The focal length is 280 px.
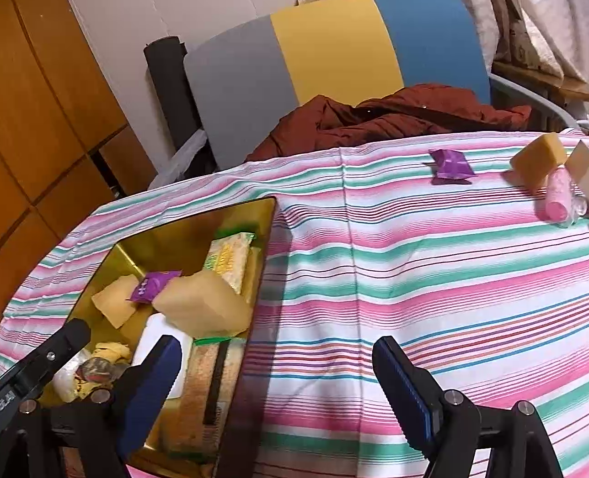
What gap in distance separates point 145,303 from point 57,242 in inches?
30.17

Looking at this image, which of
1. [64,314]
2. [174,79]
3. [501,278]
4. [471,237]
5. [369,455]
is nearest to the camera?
[369,455]

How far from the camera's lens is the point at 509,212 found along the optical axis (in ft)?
0.820

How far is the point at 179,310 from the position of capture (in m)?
0.207

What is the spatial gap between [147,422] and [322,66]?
996 millimetres

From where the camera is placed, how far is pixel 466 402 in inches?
2.51

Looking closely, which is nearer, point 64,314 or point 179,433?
point 179,433

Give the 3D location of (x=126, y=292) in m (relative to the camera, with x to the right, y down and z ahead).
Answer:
(-0.208, 0.064, 0.302)

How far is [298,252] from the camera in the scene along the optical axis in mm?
294

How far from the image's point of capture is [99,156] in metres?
0.947

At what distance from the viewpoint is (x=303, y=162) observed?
446 millimetres

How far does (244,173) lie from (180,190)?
15.5 cm

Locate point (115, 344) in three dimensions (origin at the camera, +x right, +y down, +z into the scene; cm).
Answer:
(-16.9, 9.8, 21.5)

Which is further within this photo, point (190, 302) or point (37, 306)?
point (37, 306)

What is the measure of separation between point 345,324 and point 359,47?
0.918m

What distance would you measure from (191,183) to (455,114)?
22.18 inches

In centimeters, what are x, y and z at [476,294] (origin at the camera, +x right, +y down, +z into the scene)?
(15.1, 4.2, 19.4)

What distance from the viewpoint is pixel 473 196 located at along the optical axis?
0.284 m

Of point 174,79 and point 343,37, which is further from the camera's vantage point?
point 174,79

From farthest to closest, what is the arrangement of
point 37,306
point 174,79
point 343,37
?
point 174,79 > point 343,37 > point 37,306

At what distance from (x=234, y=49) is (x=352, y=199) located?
0.851 meters

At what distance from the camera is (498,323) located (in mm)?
167

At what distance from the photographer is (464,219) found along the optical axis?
261 millimetres
